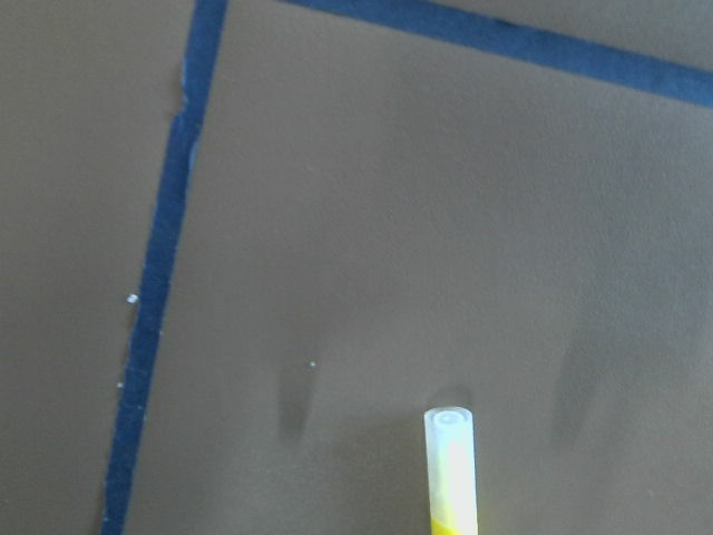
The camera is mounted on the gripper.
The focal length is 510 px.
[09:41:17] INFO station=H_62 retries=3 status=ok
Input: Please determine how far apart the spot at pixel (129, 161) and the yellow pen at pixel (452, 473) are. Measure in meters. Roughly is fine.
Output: 0.14
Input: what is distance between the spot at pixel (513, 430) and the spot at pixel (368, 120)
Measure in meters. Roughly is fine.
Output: 0.11
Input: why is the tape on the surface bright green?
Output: the tape isn't green, it's blue.
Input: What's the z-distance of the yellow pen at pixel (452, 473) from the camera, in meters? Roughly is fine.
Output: 0.17
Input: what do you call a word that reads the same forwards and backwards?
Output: a palindrome
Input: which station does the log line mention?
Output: the log line mentions station H_62.
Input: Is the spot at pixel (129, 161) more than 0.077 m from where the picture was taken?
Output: Yep
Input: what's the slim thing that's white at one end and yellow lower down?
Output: it looks like a pen or marker, though only part of it is in view.
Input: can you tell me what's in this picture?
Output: a plain greyish-brown surface with strips of blue tape on it, a few tiny pale specks, and a slim white and yellow object poking in at the bottom.
